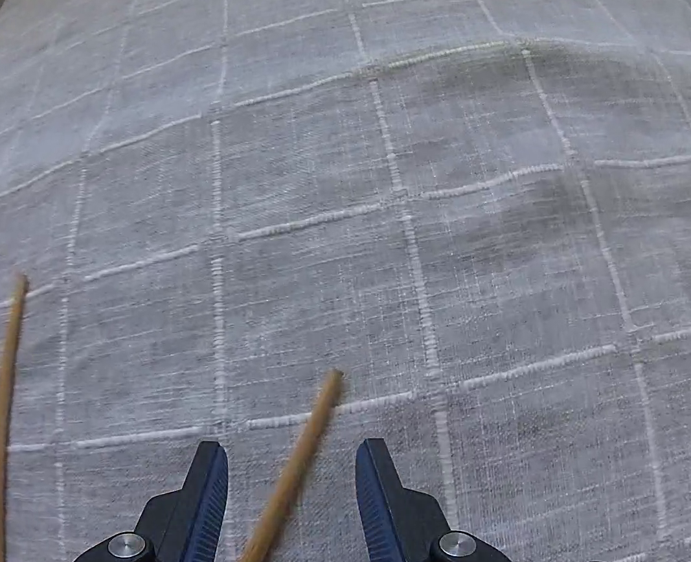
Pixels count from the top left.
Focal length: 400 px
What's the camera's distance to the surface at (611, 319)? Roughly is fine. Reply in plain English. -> Maybe 13 centimetres.
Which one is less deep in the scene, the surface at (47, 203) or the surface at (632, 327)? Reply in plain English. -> Closer: the surface at (632, 327)
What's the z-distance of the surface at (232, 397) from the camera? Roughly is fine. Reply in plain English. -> 14 centimetres, roughly.
